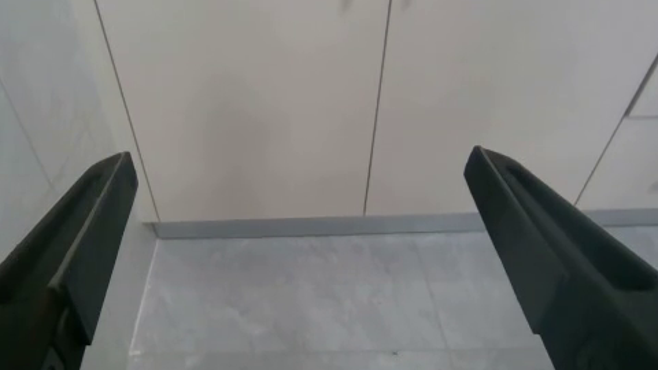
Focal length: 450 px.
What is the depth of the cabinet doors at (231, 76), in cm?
67.2
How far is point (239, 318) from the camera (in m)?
0.830
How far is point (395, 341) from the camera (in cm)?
78.6
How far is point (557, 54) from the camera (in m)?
0.646
